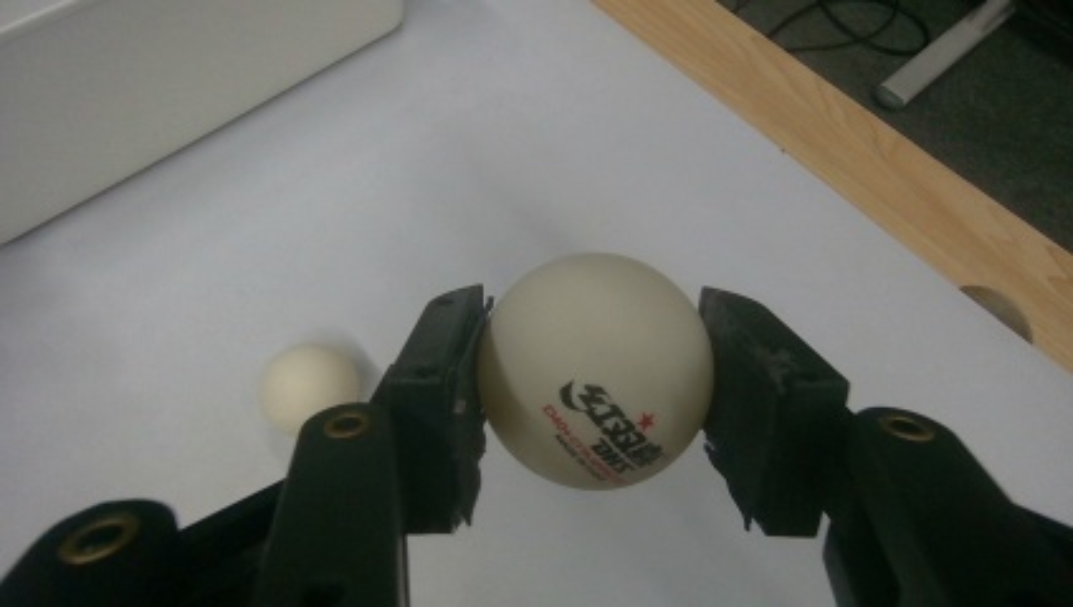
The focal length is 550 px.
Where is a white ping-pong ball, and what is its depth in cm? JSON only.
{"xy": [310, 383], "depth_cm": 21.9}
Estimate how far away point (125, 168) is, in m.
0.28
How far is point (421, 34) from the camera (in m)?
0.35
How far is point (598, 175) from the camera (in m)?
0.32
